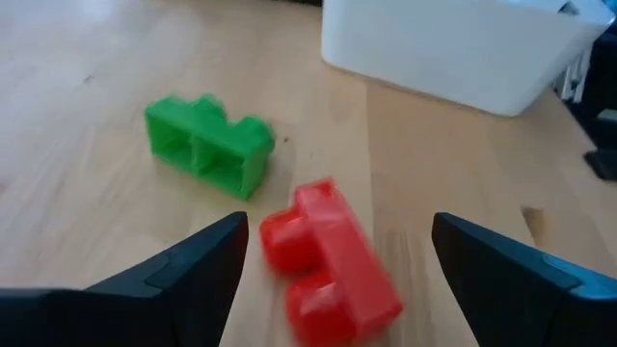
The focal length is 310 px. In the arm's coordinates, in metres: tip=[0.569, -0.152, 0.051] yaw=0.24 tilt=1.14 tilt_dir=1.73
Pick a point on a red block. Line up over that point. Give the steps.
Red block: at (328, 270)
Going straight down, the gripper lands at: (331, 252)
Offset right in the image ≈ -0.001 m
Offset up in the image ≈ -0.006 m
Image right, in the arm's axes = (cos(yaw), sin(yaw)) = (cos(0.24), sin(0.24)) = (0.971, 0.238)
Image up, in the arm's axes = (-sin(yaw), cos(yaw)) = (-0.238, 0.971)
Move = offset right × image right + offset up × image up = -0.001 × (0.971, 0.238) + (-0.006) × (-0.238, 0.971) = (0.000, -0.006) m
Target = tip + move = (0.569, -0.152) + (0.000, -0.006) = (0.569, -0.158) m
Length of the move = √(0.000² + (-0.006)²) = 0.006 m
Lined up to begin with (within 0.02 m)? 0.006 < 0.02, so yes
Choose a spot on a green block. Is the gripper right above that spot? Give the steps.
Green block: at (206, 145)
Going straight down, the gripper lands at: (331, 252)
Offset right in the image ≈ -0.061 m
Offset up in the image ≈ 0.060 m
Image right, in the arm's axes = (cos(yaw), sin(yaw)) = (cos(0.24), sin(0.24)) = (0.971, 0.238)
Image up, in the arm's axes = (-sin(yaw), cos(yaw)) = (-0.238, 0.971)
Move = offset right × image right + offset up × image up = -0.061 × (0.971, 0.238) + 0.060 × (-0.238, 0.971) = (-0.074, 0.044) m
Target = tip + move = (0.569, -0.152) + (-0.074, 0.044) = (0.495, -0.108) m
Length of the move = √((-0.074)² + 0.044²) = 0.086 m
Lined up (within 0.02 m)? 0.086 ≥ 0.02, so no
